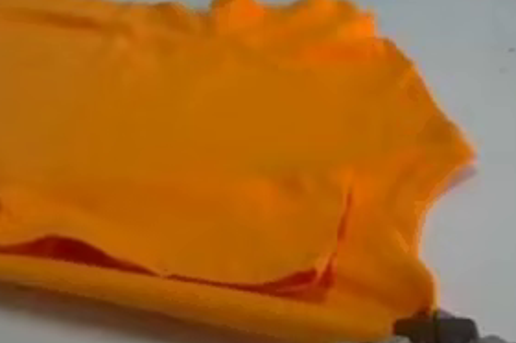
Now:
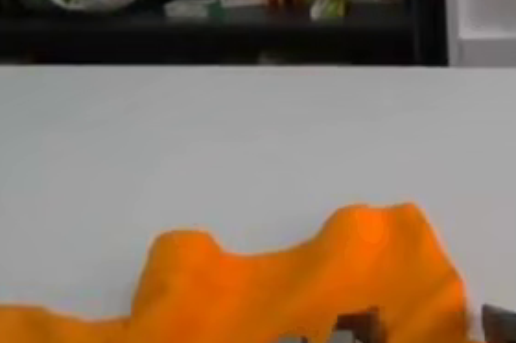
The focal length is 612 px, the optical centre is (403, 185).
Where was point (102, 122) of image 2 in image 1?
out of view
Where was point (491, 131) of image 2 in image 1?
[383, 1]
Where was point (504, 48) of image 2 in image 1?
hidden
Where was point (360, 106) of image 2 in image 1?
out of view
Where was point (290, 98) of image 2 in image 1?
out of view
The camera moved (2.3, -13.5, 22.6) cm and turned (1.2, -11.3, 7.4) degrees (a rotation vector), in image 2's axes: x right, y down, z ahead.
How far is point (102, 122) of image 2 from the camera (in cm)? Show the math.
In image 1: out of view, so can't triangulate
Estimated depth: about 40.3 cm
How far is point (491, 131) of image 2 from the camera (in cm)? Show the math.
In image 1: (383, 1)
Lens distortion: small
With the camera's turn undone = (383, 1) rotated by (-1.2, 11.3, -7.4) degrees = (481, 10)
Parallax in y = 10 - 131 = -121 px
Pixels from centre = 10 - 185 = -175 px
Depth = (focal length * move down - pixels from centre * move ahead) / parallax = (612 * (-13.5) - (-175) * 22.6) / (-121) = (-8262 - (-3955)) / (-121) = -4307 / (-121) = 35.6 cm
